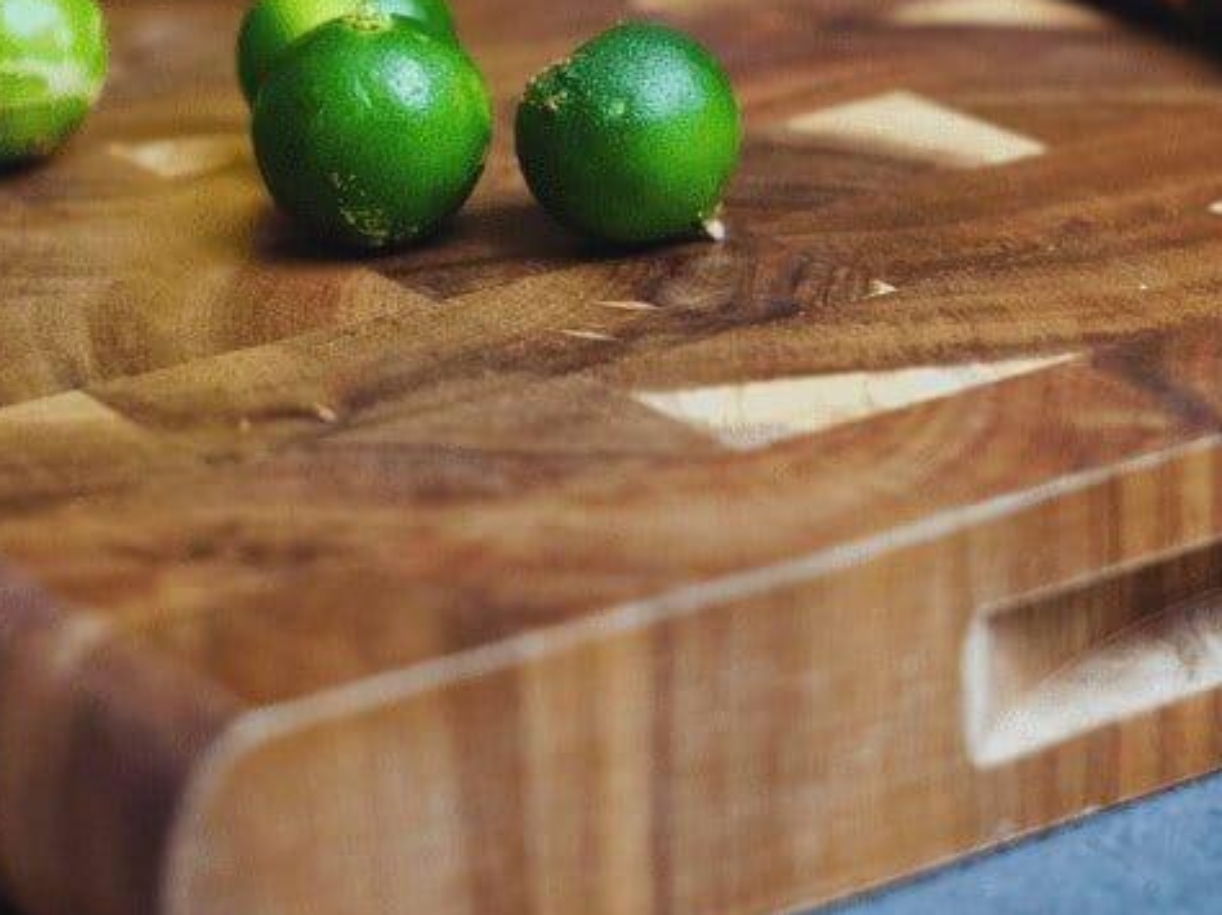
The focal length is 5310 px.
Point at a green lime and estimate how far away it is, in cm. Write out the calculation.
Position in the image: (372, 132)
Edge pixels: (259, 171), (485, 88)
Apparent size = sqrt((485 - 259)^2 + (171 - 88)^2) = 241 px
Actual size ≈ 2.9 cm
Distance = focal length * actual size / apparent size = 5310 * 2.9 / 241 = 63.9 cm
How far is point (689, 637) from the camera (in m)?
0.55
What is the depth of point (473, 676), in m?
0.54
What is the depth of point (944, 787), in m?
0.57
